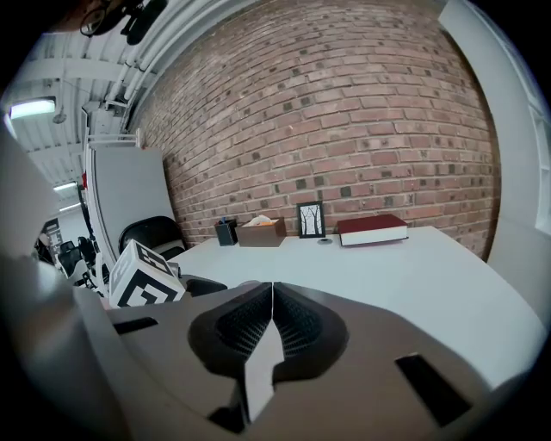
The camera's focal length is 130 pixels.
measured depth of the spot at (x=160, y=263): 5 inches
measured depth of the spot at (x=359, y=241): 15 inches
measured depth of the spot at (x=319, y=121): 17 inches
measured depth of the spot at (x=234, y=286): 13 inches
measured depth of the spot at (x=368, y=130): 15 inches
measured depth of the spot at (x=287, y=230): 25 inches
